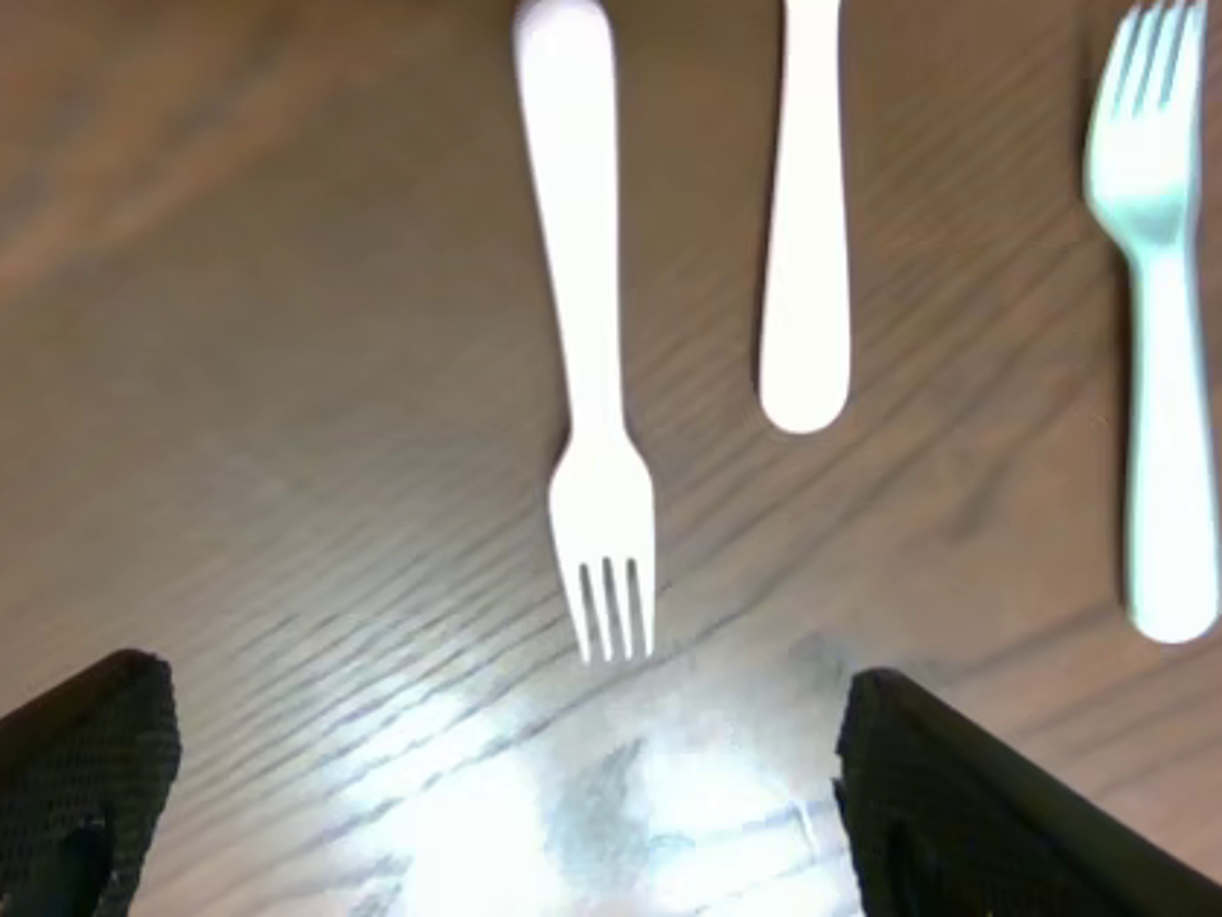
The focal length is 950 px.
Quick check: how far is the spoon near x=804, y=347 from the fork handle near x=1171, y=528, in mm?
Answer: 110mm
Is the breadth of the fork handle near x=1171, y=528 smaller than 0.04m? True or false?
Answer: true
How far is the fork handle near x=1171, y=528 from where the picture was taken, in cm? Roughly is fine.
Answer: 24cm
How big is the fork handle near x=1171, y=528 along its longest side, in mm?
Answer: 103mm
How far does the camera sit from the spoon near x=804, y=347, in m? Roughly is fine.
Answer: 0.23m
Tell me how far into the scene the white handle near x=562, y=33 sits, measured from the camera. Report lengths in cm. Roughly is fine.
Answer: 22cm
